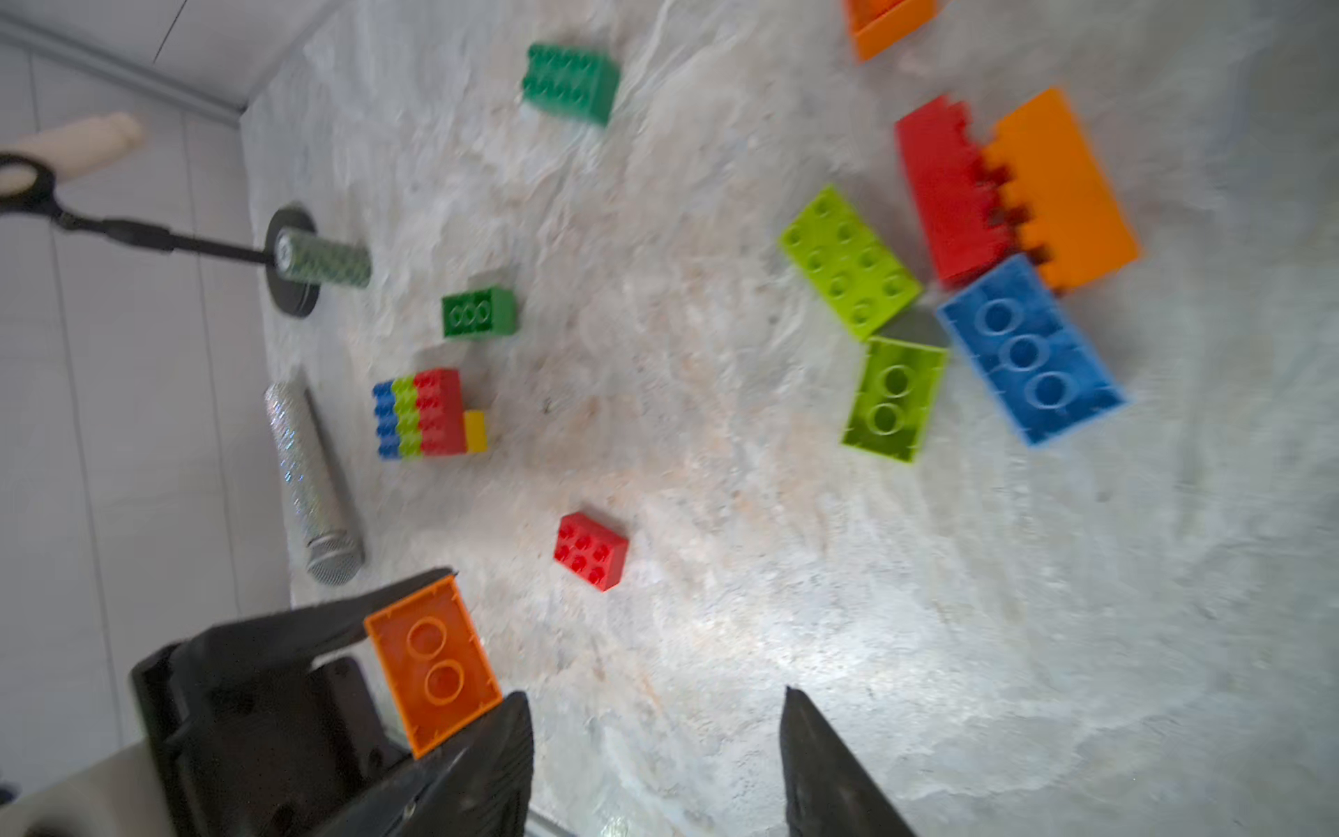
<question>What distance is the blue brick seen at (1029, 347) from the camera at?
(A) 0.07 m (B) 0.11 m (C) 0.18 m</question>
<answer>(C) 0.18 m</answer>
<question>What distance is the small red brick seen at (590, 551) from the camera at?
(A) 0.32 m (B) 0.46 m</question>
<answer>(A) 0.32 m</answer>
<question>What distance is the dark green brick seen at (570, 81) from the camera at?
(A) 0.09 m (B) 0.14 m (C) 0.30 m (D) 0.20 m</question>
<answer>(C) 0.30 m</answer>
<question>What distance is the lime brick seen at (846, 261) from the camera at?
(A) 0.82 m (B) 0.42 m (C) 0.21 m</question>
<answer>(C) 0.21 m</answer>
<question>How long is the small red brick seen at (590, 551), measured along its longest visible side?
(A) 0.05 m (B) 0.10 m</question>
<answer>(A) 0.05 m</answer>
<question>Determine the physical width of the small red brick seen at (590, 551).
(A) 0.02 m (B) 0.04 m</question>
<answer>(B) 0.04 m</answer>
